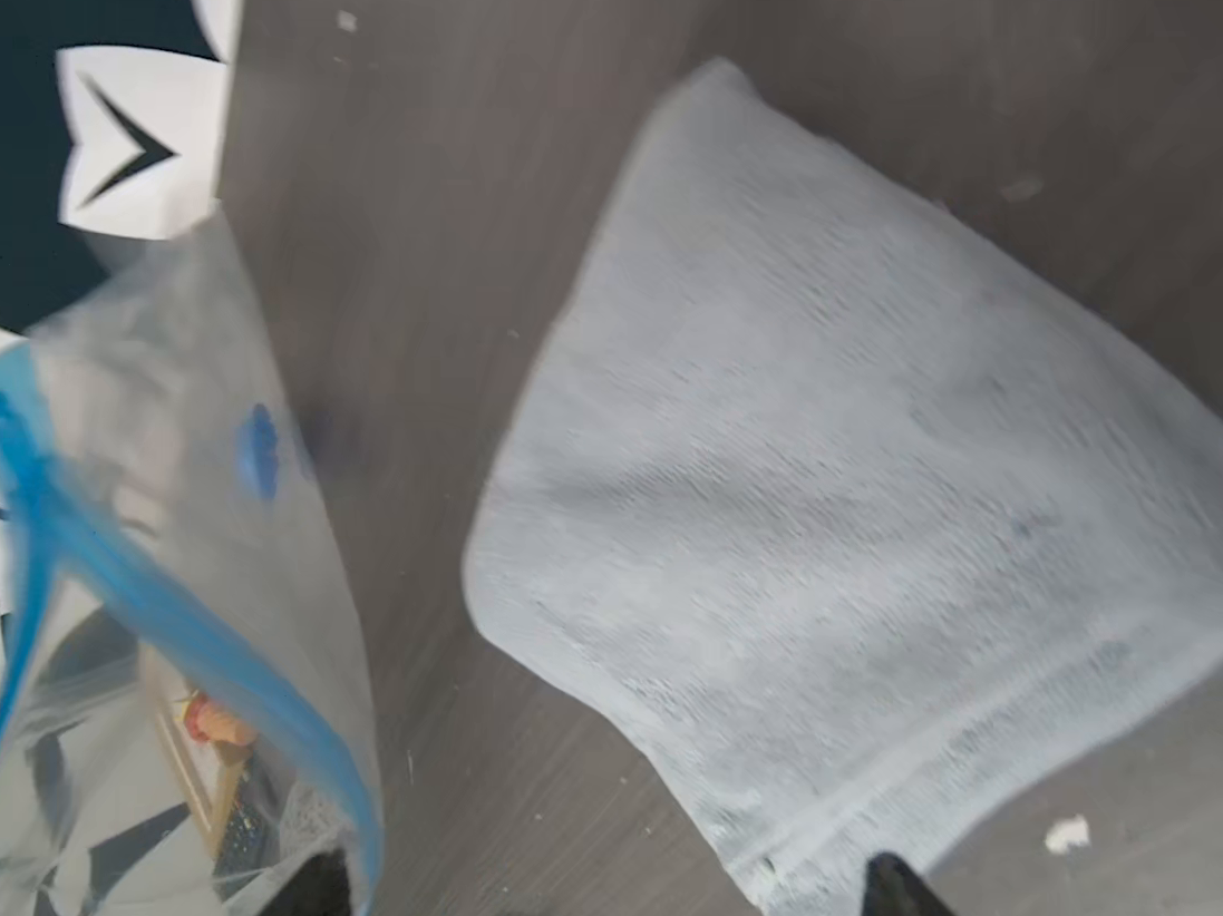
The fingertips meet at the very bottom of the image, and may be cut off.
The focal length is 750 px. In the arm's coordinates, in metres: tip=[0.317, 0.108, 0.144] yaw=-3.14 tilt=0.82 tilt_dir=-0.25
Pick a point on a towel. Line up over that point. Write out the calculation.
Towel: pixel (873, 532)
Where the gripper would land: (969, 606)
Offset right in the image ≈ -0.024 m
Offset up in the image ≈ 0.011 m
Image right, in the arm's axes = (cos(yaw), sin(yaw)) = (cos(-3.14), sin(-3.14)) = (-1.000, -0.002)
Image up, in the arm's axes = (-sin(yaw), cos(yaw)) = (0.002, -1.000)
Move = offset right × image right + offset up × image up = -0.024 × (-1.000, -0.002) + 0.011 × (0.002, -1.000) = (0.024, -0.011) m
Goal = tip + move = (0.317, 0.108) + (0.024, -0.011) = (0.341, 0.097) m
Length of the move = √(0.024² + (-0.011)²) = 0.026 m
Lined up before moving (within 0.02 m)? 0.026 ≥ 0.02, so no
